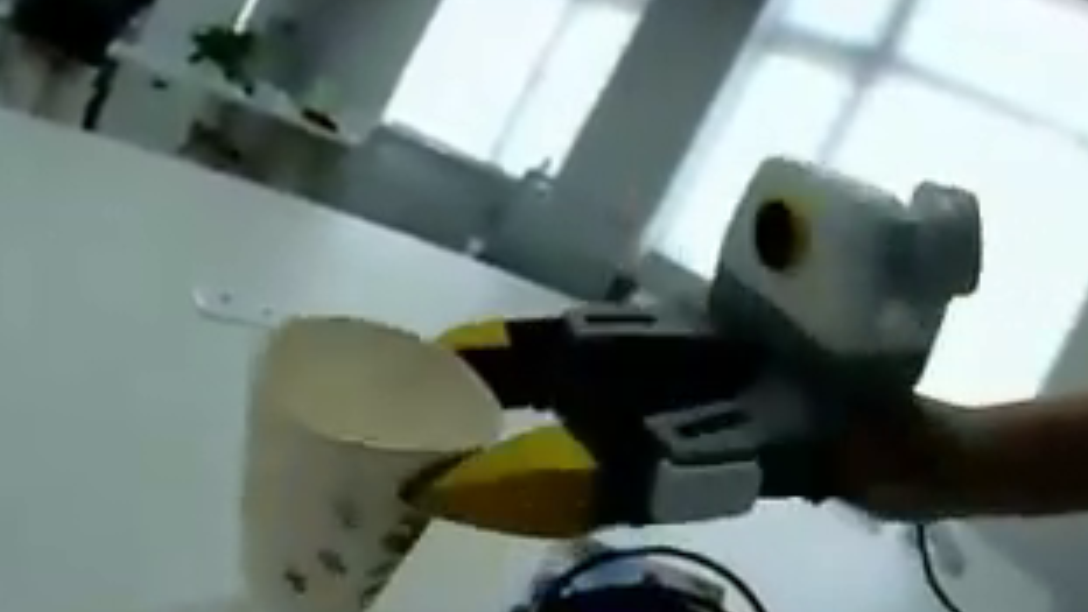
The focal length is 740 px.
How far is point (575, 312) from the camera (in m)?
0.269
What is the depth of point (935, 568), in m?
0.919
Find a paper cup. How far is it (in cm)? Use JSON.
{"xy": [362, 403], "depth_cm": 21.3}
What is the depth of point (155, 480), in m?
0.293
